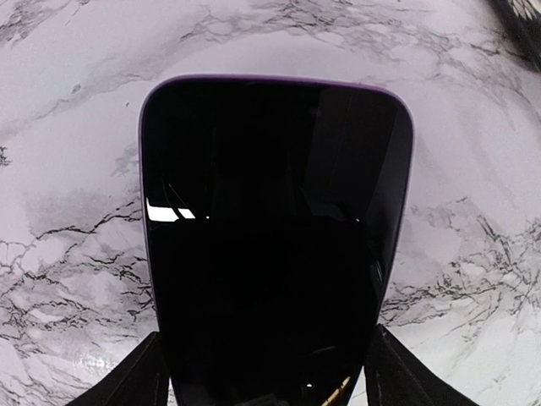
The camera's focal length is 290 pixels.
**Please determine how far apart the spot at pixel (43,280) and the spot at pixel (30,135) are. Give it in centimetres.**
7.5

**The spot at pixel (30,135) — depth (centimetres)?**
11.6

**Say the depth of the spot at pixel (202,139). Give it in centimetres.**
10.1

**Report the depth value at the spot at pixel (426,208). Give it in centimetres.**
12.5

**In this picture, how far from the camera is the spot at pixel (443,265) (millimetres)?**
124

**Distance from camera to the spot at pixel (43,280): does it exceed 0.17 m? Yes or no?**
No.

